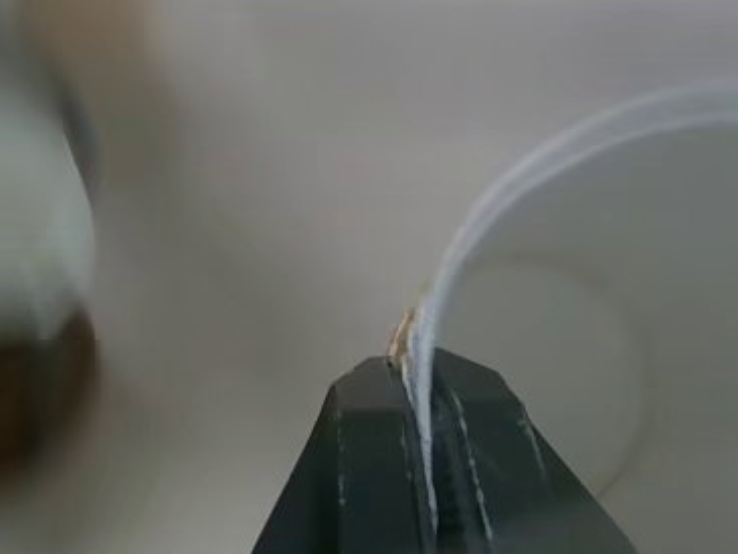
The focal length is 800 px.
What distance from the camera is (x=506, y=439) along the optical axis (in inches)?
2.74

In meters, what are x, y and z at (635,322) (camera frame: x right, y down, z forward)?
(0.046, 0.008, 0.139)

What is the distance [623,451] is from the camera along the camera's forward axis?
148mm

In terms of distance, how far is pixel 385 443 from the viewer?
70 millimetres

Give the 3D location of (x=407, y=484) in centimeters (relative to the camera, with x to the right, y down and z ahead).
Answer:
(0.3, 1.8, 6.7)

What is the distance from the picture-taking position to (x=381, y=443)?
0.230 feet

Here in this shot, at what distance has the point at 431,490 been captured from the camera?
70 mm

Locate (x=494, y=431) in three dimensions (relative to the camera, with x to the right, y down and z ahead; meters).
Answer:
(0.011, 0.014, 0.070)

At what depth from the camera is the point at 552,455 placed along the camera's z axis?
0.069 meters

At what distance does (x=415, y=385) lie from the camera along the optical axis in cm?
7.9

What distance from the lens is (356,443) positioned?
0.070 meters

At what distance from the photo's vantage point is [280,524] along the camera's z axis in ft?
0.212
